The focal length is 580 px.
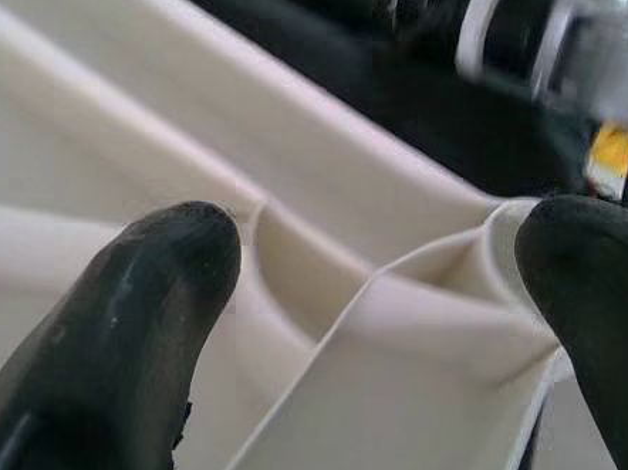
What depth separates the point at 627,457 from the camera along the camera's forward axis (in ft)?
0.240

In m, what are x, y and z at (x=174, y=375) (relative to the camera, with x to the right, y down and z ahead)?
(-0.018, 0.018, 0.076)

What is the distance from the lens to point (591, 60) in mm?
252

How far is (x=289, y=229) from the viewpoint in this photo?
0.211 metres

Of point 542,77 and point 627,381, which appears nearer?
point 627,381

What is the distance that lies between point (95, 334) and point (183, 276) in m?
0.019

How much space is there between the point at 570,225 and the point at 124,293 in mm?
63

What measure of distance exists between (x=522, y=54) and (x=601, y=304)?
216 millimetres

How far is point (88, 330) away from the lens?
6.1cm

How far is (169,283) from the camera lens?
2.88 inches

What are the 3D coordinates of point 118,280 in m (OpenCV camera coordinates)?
(-0.023, 0.005, 0.068)

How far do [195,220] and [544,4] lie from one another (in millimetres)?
232

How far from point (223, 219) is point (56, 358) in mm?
41

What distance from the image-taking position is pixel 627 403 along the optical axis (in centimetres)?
7.2

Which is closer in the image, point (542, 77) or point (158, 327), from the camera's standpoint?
point (158, 327)

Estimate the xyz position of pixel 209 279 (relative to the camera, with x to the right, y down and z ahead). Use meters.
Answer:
(-0.016, 0.007, 0.090)

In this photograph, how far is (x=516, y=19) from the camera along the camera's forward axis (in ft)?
0.856

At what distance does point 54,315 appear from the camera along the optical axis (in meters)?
0.065

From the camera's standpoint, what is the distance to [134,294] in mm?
67
